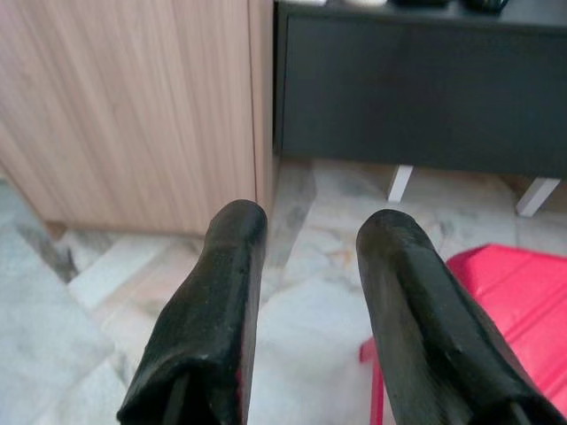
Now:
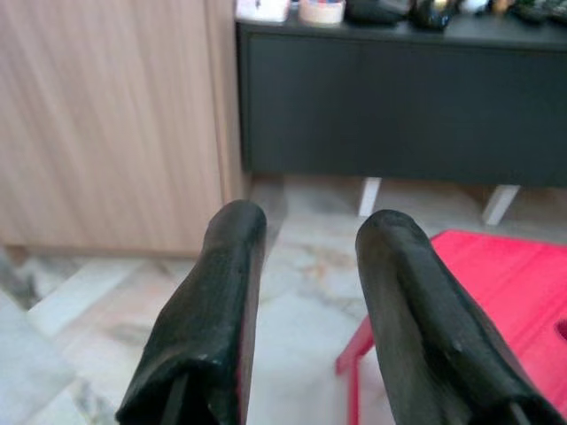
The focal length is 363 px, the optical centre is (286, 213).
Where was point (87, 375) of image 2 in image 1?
[124, 348]
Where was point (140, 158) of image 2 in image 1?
[174, 145]
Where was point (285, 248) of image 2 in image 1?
[312, 231]
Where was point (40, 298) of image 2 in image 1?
[78, 272]
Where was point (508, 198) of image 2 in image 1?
[546, 191]
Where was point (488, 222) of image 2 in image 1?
[522, 213]
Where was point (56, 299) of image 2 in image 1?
[93, 274]
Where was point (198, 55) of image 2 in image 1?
[237, 45]
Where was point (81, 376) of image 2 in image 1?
[118, 349]
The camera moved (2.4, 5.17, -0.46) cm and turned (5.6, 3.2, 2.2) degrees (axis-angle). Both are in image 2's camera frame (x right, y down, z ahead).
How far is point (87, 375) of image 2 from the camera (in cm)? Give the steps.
Match in image 1: (124, 348)
Lens distortion: small
With the camera's turn undone = (124, 348) rotated by (-5.6, -3.2, -2.2) degrees = (98, 402)
Disparity in y = 402 - 375 = 27 px
Pixels from centre = 402 - 213 = 189 px
Depth = (focal length * move down - pixels from centre * move ahead) / disparity = (363 * 5.17 - 189 * (-0.46)) / 27 = (1876.71 - (-86.94)) / 27 = 1963.65 / 27 = 72.7 cm
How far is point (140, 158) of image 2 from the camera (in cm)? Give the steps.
Match in image 1: (174, 145)
Lens distortion: small
With the camera's turn undone = (174, 145) rotated by (-5.6, -3.2, -2.2) degrees = (151, 185)
Disparity in y = 185 - 158 = 27 px
Pixels from centre = 185 - 213 = -28 px
Depth = (focal length * move down - pixels from centre * move ahead) / disparity = (363 * 5.17 - (-28) * (-0.46)) / 27 = (1876.71 - 12.88) / 27 = 1863.83 / 27 = 69.0 cm
